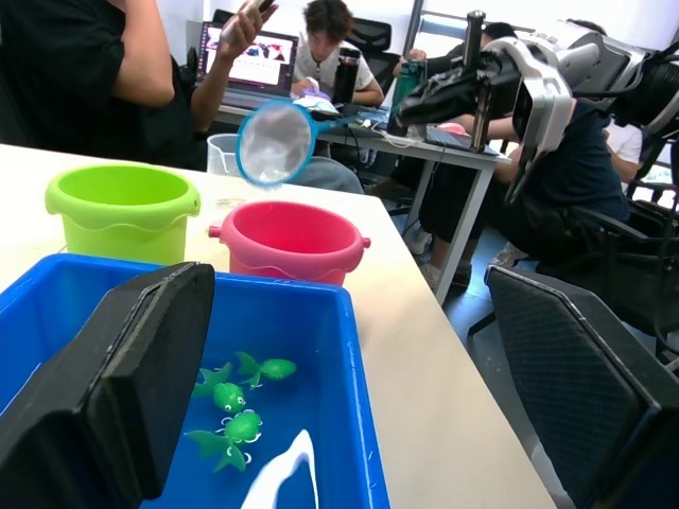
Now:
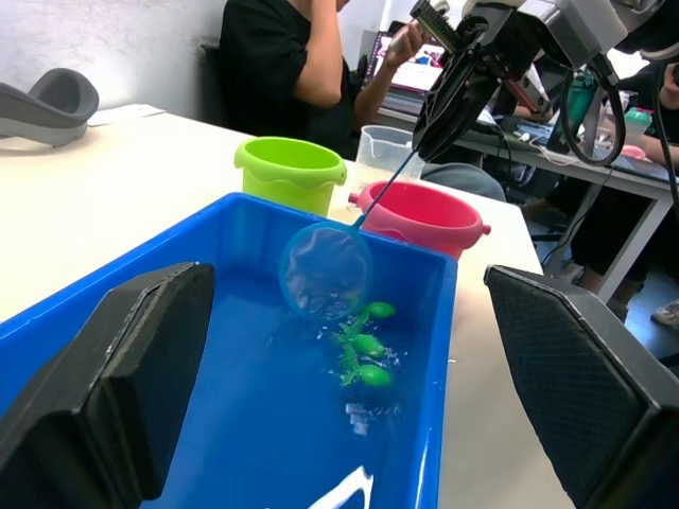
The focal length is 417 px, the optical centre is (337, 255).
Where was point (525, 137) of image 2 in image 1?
[367, 123]
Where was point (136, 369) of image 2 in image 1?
on the gripper
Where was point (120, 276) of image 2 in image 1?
out of view
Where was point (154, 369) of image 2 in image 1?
on the gripper
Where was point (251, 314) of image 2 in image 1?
hidden
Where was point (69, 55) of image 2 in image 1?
out of view
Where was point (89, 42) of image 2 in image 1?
out of view
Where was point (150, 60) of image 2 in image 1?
out of view
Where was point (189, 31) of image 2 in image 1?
out of view
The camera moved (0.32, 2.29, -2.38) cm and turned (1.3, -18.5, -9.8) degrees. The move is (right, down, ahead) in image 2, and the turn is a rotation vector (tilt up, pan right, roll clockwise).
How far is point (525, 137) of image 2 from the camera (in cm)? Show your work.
Same point in image 1: (367, 123)
Lens distortion: small
With the camera's turn undone = (367, 123) rotated by (-1.3, 18.5, 9.8) degrees = (533, 142)
Parallax in x = 533 - 525 = 8 px, too small to triangulate
Depth ≈ 103.9 cm
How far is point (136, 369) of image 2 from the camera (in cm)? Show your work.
Same point in image 1: it moves with the camera, so can't triangulate
Depth ≈ 5.7 cm
